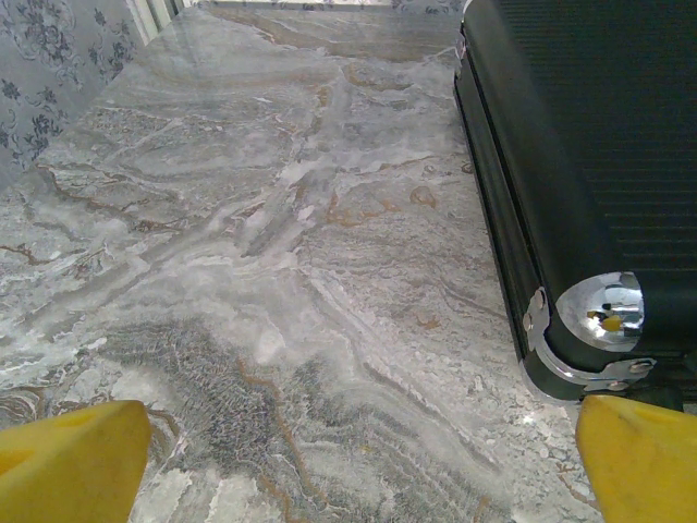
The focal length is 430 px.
> depth of the spot at pixel 596,141
In centimeters, please. Digits only.
14.1
> How far does the camera sit from the spot at pixel 259,19 (centimeters)? Digits only.
37.0
> Compute the depth of the spot at pixel 143,365 in camera coordinates. In centimeters, please. Digits only.
17.2
> Does the spot at pixel 445,221 or the spot at pixel 653,371 sit farther from the camera?
spot at pixel 445,221
> the depth at the spot at pixel 256,384 (centimeters)? Digits only.
16.5
> In this picture, how far from the camera is the spot at pixel 516,140 (centimeters)? Digits only.
15.6
